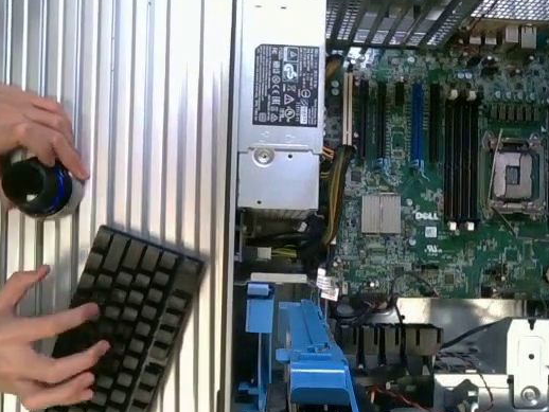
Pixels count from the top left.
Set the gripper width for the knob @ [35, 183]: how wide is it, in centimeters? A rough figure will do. approximately 6 centimeters
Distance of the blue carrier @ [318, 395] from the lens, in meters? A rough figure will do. approximately 0.12 meters
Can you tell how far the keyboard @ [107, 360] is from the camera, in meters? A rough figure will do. approximately 0.45 meters
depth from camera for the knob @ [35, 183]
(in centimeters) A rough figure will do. approximately 42 centimeters
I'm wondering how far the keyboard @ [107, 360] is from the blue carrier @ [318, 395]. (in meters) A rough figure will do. approximately 0.39 meters
